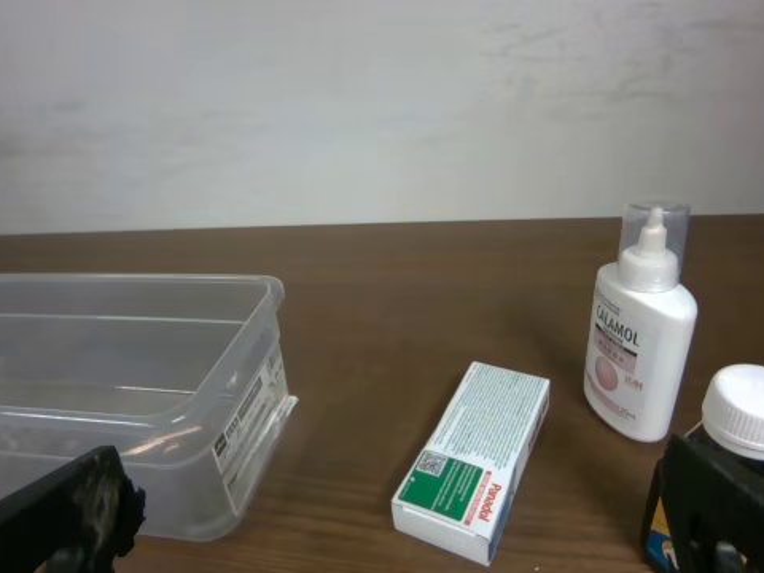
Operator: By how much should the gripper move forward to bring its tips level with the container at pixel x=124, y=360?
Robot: Approximately 25.8 cm.
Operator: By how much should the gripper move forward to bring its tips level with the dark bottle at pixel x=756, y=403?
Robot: Approximately 7.4 cm.
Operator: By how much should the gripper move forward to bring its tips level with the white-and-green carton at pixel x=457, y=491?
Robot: Approximately 12.3 cm.
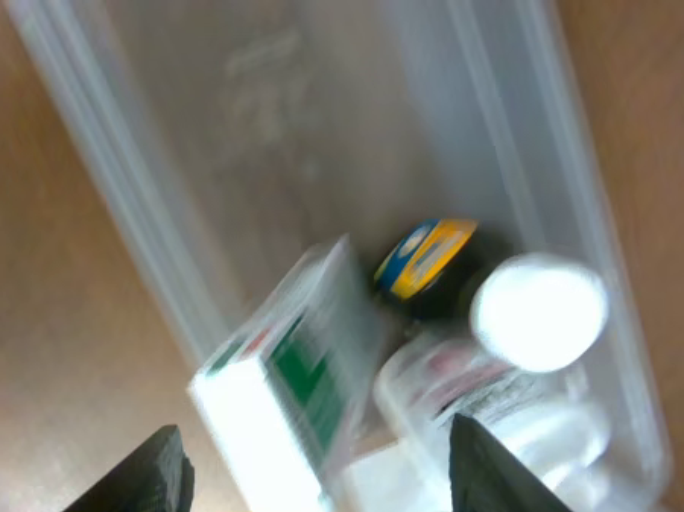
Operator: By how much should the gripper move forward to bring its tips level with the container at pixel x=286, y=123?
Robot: Approximately 17.2 cm.
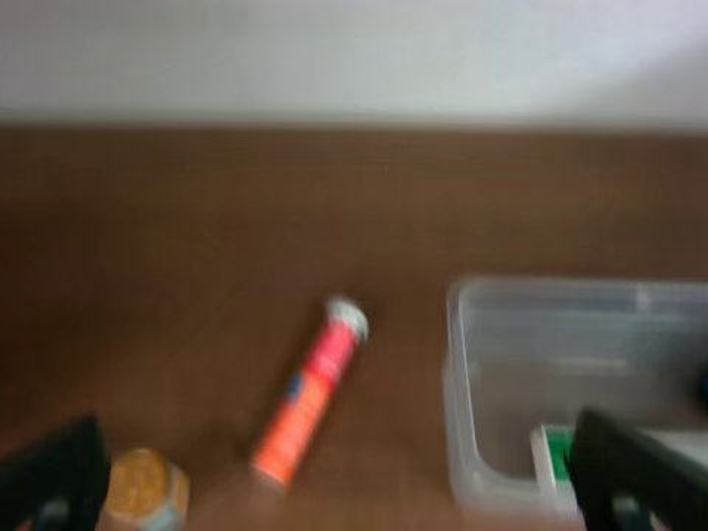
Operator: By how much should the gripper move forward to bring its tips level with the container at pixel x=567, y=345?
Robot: Approximately 23.2 cm.
